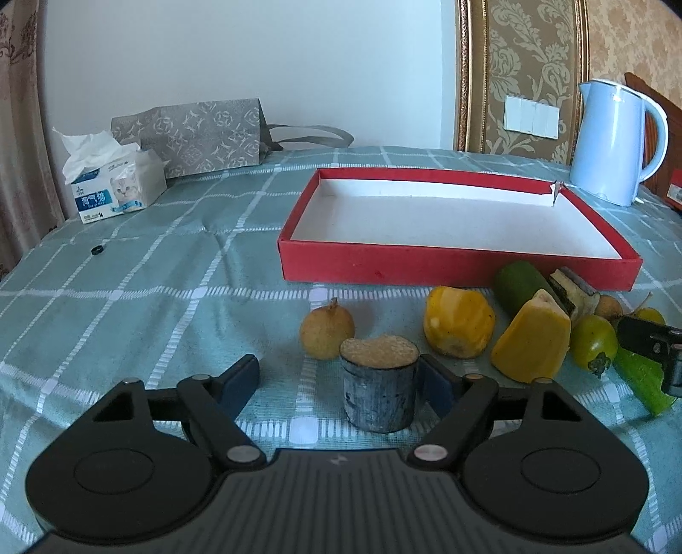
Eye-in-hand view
Operator: Say how far the tissue pack at <115, 183> is from the red tray at <456, 264>.
Robot: Approx. 17.3 inches.
Operator: Say how far point <240, 395> is from the small brown round fruit at <327, 328>.
Robot: Approx. 2.3 inches.
Operator: Say how far the short dark cane stump at <380, 384> is from the grey paper bag at <192, 137>.
Robot: Approx. 20.0 inches.
Operator: Say how far point <166, 160> is from point <442, 391>.
Robot: Approx. 21.0 inches.
Operator: Say how far point <240, 235> is from point <549, 291>.
Robot: Approx. 10.5 inches.
Operator: Say how far point <287, 47> is from point <357, 437>.
Robot: Approx. 32.0 inches.
